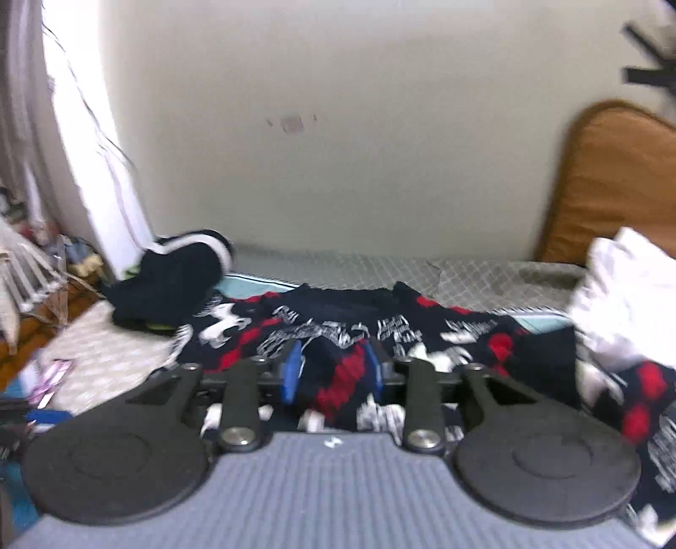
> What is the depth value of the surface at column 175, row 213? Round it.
Roughly 0.56m.
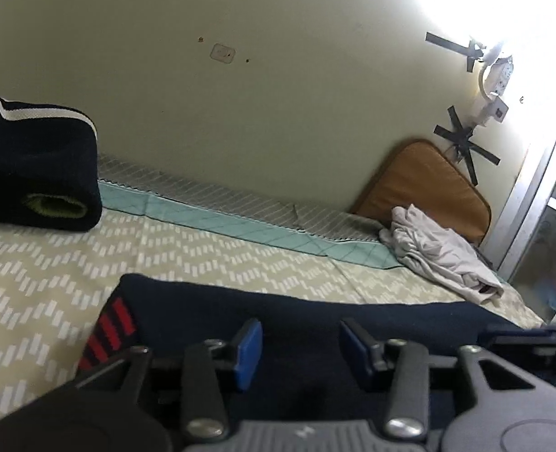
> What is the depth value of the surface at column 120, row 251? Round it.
Roughly 0.26m.
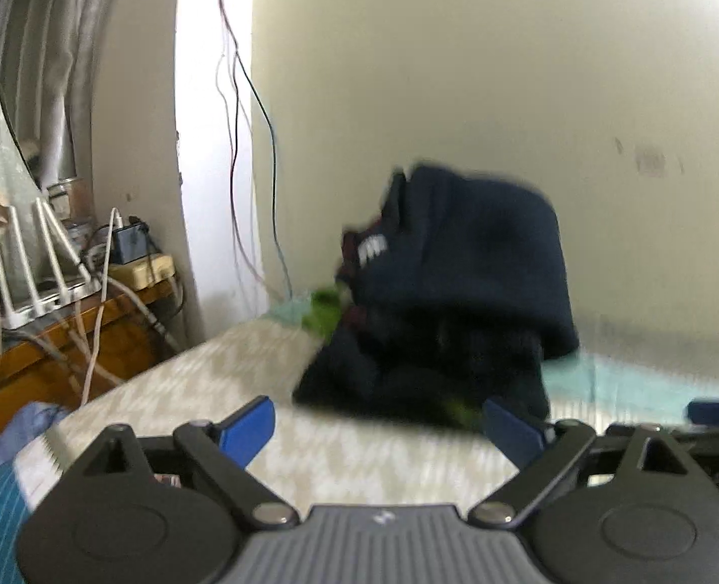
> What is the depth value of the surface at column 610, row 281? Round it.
Roughly 0.35m.
